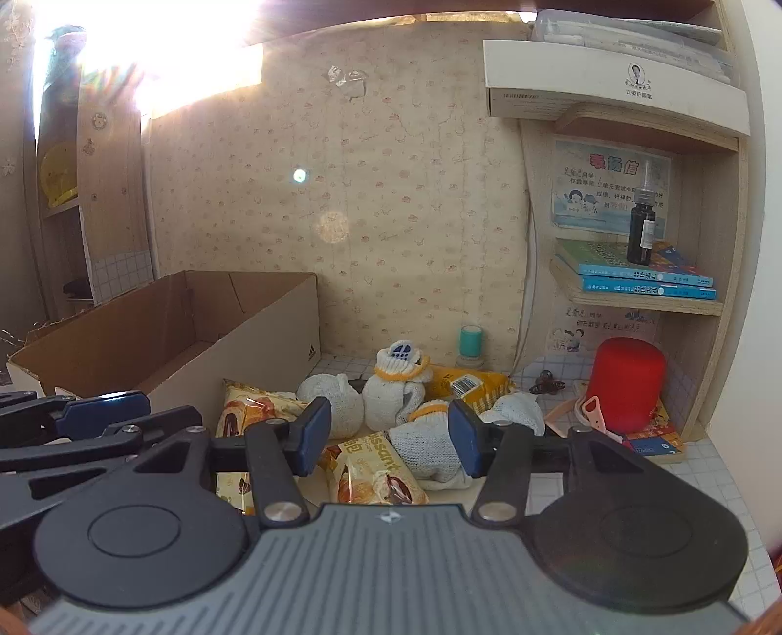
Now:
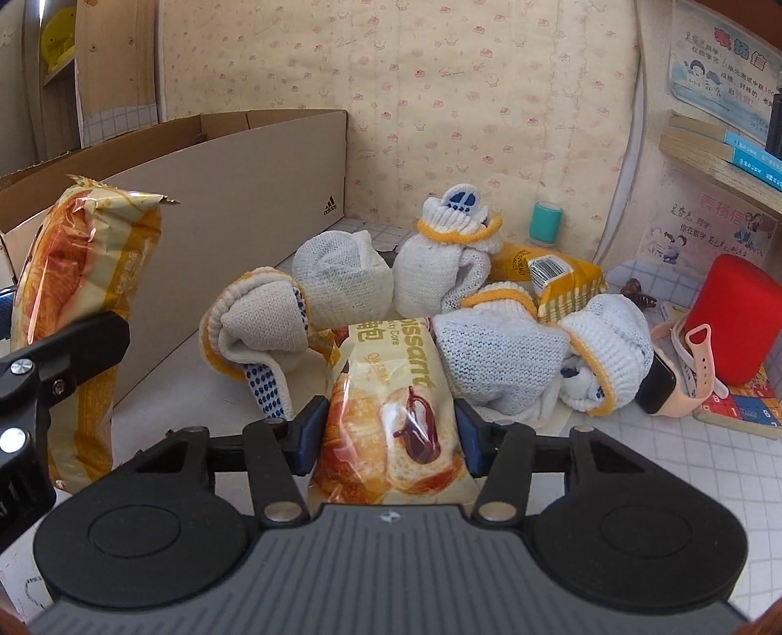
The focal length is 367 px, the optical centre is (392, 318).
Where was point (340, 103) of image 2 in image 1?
[306, 265]
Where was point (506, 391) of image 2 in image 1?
[438, 468]
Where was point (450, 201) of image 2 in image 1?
[394, 352]
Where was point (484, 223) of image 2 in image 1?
[418, 363]
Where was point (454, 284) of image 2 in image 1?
[402, 405]
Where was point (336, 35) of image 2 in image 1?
[299, 208]
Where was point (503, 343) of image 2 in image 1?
[430, 440]
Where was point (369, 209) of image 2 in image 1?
[337, 345]
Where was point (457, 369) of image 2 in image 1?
[406, 459]
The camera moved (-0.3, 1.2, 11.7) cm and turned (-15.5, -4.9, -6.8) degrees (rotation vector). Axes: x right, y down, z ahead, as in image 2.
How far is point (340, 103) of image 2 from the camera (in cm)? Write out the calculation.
Same point in image 1: (306, 265)
Lens distortion: too large to triangulate
Estimated depth ≈ 32.0 cm
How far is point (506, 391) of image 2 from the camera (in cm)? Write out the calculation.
Same point in image 1: (438, 468)
Lens distortion: too large to triangulate
Estimated depth ≈ 15.7 cm
